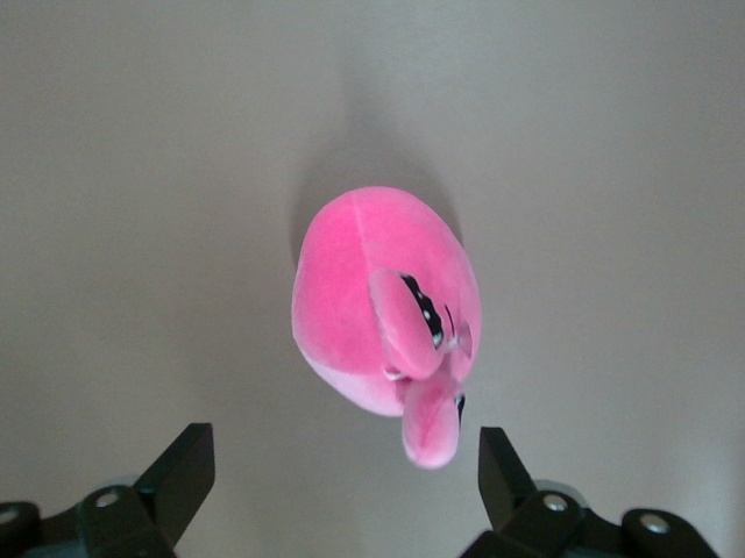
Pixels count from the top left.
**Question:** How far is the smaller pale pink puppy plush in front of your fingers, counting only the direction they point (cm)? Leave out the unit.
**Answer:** 7.4

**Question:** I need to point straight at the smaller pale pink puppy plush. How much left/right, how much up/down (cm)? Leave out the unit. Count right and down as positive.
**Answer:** 1.6, -4.4

